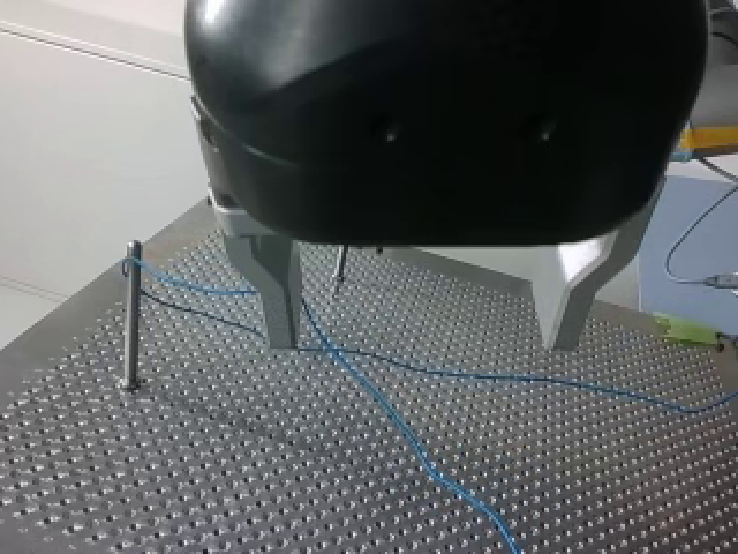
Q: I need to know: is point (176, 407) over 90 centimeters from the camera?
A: no
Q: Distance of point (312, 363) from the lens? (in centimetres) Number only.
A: 76.6
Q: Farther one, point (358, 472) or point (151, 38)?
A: point (151, 38)
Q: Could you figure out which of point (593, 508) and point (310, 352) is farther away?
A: point (310, 352)
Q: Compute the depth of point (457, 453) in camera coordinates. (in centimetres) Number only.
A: 68.4
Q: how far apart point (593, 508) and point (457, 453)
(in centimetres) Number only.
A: 13.5
